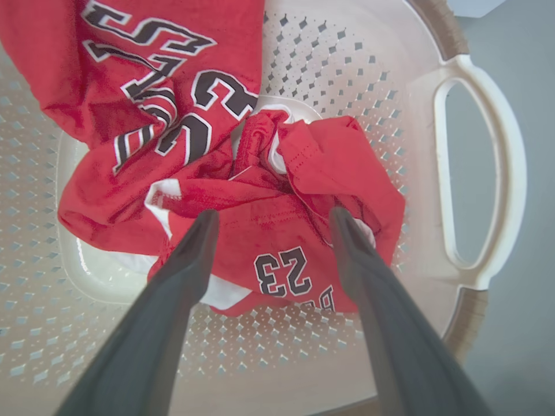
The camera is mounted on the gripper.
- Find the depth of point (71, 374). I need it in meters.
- 0.173 meters
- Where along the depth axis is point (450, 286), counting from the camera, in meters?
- 0.155 meters
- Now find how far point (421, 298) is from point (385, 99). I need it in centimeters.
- 13.6 centimeters
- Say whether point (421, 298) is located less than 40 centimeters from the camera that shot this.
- Yes
